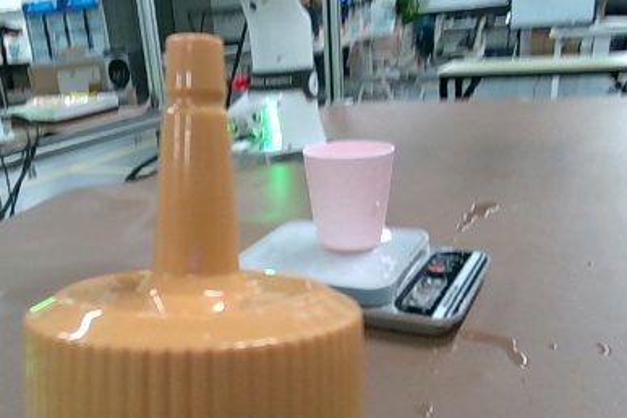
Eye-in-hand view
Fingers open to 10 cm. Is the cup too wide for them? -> Nope
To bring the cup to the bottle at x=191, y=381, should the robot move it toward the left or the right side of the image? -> Left
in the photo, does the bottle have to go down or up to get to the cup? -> Up
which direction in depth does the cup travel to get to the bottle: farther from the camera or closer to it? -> Closer
